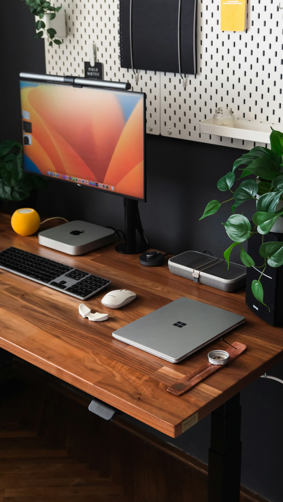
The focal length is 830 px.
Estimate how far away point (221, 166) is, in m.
2.574
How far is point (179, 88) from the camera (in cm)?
258.4
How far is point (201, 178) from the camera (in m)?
2.637
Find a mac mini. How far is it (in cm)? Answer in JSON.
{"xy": [76, 237], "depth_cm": 276.2}
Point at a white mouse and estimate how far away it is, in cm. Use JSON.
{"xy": [118, 298], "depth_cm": 235.1}
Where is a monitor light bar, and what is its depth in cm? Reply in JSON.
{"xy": [78, 80], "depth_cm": 260.0}
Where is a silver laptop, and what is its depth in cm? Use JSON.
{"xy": [178, 328], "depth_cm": 220.6}
